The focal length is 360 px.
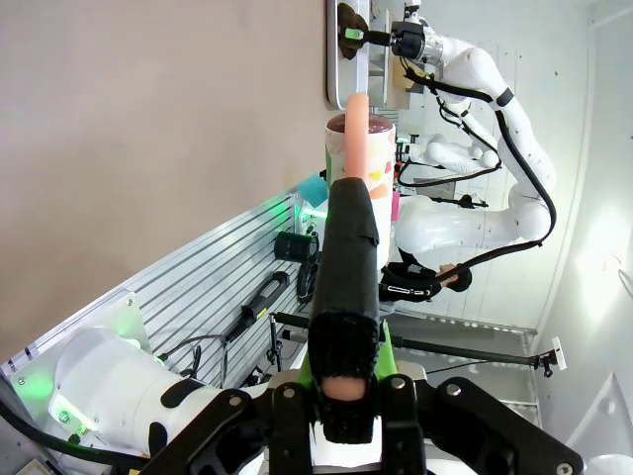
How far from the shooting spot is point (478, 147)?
6.521 feet

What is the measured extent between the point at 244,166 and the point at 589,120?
4096 millimetres

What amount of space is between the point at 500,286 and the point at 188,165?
4.405 m

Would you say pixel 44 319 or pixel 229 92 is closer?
pixel 44 319

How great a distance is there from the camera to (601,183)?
2729 mm

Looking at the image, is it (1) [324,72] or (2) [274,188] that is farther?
(1) [324,72]

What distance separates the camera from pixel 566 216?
340.8cm

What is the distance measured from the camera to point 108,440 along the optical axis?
0.337 meters

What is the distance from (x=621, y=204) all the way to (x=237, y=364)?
3.284m

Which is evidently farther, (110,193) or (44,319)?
(110,193)

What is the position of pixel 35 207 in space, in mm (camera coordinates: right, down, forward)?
(-216, -36, 204)

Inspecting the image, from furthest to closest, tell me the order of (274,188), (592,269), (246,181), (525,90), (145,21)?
(525,90), (592,269), (274,188), (246,181), (145,21)

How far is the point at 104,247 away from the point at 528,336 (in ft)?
16.365

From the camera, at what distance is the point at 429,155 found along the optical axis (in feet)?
6.678

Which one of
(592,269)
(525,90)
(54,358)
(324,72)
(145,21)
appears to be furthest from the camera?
(525,90)

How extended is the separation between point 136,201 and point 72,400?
27.2 cm

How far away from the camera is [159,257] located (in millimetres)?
355

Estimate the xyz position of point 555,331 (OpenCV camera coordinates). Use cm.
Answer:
(271.1, 88.2, 351.2)

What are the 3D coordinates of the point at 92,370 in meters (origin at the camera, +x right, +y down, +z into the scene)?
(-0.288, 0.143, 0.365)

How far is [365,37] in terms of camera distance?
69.7 centimetres

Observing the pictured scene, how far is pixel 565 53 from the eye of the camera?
108.52 inches

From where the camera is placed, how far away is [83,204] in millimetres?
249

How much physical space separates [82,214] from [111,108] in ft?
0.310
